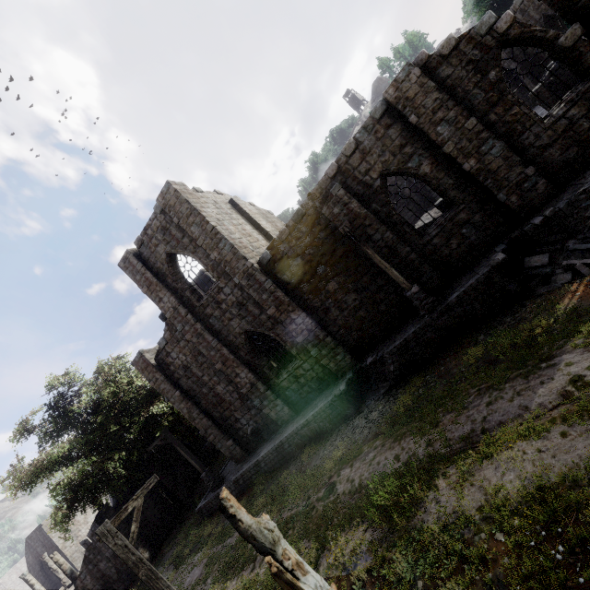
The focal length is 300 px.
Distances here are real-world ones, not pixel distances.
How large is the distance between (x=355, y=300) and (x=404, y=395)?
185 inches

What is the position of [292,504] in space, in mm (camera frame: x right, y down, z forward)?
(-86, 7826, 11008)

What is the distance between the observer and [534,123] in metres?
10.2

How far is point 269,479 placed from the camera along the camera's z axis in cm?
1446

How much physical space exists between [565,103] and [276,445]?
58.5 feet

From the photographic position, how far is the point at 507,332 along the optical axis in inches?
341

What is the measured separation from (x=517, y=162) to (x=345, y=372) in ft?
35.3

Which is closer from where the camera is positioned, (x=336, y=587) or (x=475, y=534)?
(x=475, y=534)

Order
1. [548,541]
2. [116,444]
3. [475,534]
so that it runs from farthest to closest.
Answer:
[116,444]
[475,534]
[548,541]

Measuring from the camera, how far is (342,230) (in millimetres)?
10312

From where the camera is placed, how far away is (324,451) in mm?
12531

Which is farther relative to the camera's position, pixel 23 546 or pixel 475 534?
pixel 23 546

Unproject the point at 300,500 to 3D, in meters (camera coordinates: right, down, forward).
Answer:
(0.22, 7.52, 10.81)

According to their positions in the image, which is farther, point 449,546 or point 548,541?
point 449,546

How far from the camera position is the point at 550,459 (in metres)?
5.27

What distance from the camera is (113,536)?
6.75 m

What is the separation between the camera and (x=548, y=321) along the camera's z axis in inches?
320

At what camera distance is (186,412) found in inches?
715

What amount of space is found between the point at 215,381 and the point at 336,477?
371 inches

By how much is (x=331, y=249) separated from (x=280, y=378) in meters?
7.44

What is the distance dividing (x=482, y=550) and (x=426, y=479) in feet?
6.71

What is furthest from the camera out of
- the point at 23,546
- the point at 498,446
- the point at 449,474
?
the point at 23,546

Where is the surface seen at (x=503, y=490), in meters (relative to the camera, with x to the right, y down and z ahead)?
(3.87, 3.63, 5.47)
